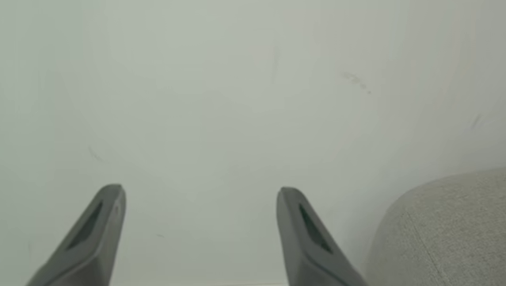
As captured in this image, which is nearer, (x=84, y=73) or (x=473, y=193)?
(x=473, y=193)

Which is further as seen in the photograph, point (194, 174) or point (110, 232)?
point (194, 174)

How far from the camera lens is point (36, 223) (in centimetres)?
69.5

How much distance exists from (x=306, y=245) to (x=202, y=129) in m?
0.53

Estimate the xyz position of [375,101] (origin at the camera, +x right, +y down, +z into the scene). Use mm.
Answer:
(170, -58, 577)

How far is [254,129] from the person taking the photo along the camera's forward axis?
1.978 ft

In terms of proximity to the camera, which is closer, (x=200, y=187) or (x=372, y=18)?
(x=372, y=18)

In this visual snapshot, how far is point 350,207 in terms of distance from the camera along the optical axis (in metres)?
0.64

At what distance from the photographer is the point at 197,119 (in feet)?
1.98

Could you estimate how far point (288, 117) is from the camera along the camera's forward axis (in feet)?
1.95

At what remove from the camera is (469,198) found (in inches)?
16.35

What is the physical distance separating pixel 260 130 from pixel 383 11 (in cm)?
22.7

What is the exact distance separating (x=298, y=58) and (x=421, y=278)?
32.3 cm

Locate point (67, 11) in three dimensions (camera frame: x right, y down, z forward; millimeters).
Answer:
(-272, -193, 552)

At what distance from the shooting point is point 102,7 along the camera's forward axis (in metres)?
0.55

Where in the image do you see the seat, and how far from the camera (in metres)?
(460, 278), 0.337 metres

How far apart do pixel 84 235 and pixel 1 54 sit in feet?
2.07

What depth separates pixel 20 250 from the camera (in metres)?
0.72
